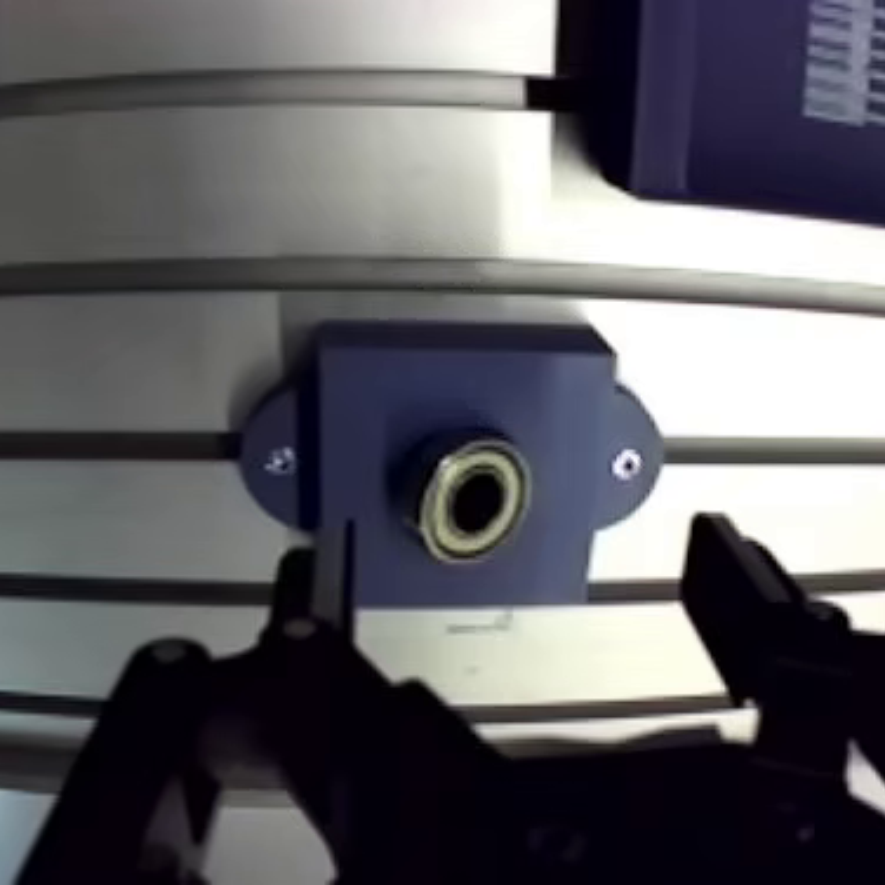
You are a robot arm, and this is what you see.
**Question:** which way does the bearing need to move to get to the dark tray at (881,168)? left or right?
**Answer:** Right.

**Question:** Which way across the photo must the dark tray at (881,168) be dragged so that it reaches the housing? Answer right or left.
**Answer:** Left.

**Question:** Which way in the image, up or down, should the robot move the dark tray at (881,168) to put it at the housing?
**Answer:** Down.

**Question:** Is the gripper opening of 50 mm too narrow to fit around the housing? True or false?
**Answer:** True.

